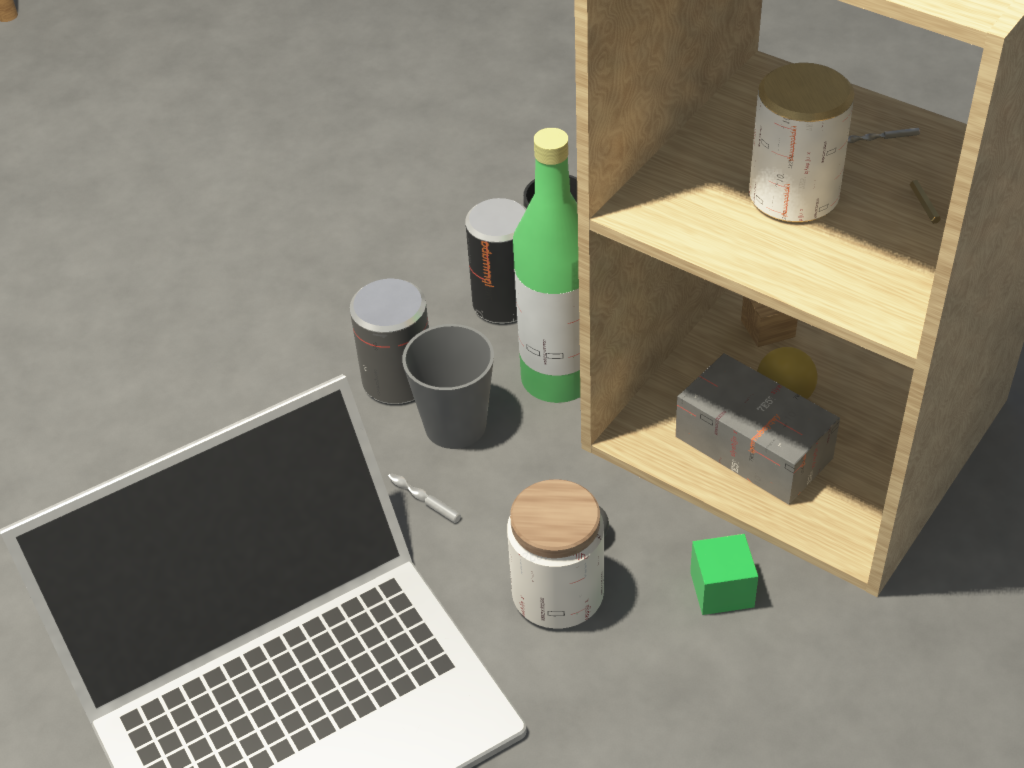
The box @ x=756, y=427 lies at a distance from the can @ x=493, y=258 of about 0.3 m.
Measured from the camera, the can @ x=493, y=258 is 1.5 m away.
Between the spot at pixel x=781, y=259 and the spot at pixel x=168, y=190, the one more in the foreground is the spot at pixel x=781, y=259.
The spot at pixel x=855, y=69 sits 1.9 m from the camera.
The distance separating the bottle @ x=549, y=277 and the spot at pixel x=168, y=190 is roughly 0.6 m.
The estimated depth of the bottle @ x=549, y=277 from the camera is 1.4 m.
